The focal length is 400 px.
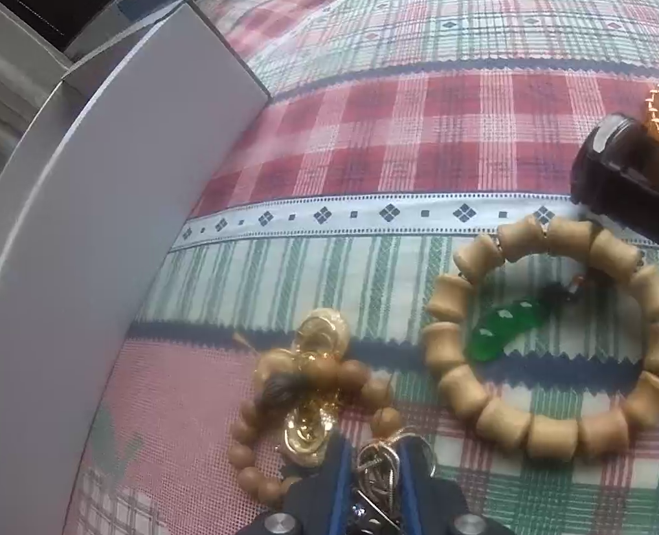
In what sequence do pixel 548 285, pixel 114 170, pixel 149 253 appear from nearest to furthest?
pixel 548 285 → pixel 114 170 → pixel 149 253

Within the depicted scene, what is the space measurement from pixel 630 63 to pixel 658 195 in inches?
4.79

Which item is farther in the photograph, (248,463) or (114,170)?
(114,170)

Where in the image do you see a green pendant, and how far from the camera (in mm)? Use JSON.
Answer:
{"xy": [500, 328], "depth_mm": 127}

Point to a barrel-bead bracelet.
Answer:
[548, 341]

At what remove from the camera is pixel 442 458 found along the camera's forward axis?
11.9cm

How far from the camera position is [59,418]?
0.632 feet

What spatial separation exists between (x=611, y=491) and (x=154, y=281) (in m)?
0.250

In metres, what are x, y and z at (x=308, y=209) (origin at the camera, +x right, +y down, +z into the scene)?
(-0.010, -0.028, 0.192)

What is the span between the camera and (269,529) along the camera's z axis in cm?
6.6

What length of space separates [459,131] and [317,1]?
243mm

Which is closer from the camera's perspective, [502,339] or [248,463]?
[502,339]

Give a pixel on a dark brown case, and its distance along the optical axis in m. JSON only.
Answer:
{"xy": [652, 198], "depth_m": 0.092}

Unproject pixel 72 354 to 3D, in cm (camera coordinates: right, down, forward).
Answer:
(-15.3, 4.3, 19.6)

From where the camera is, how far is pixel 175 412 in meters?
0.180

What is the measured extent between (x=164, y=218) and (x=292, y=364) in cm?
13.3

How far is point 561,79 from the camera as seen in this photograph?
16.2 centimetres

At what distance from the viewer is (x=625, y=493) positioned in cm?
8.4

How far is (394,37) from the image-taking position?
231 millimetres

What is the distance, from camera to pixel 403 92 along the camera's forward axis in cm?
20.1
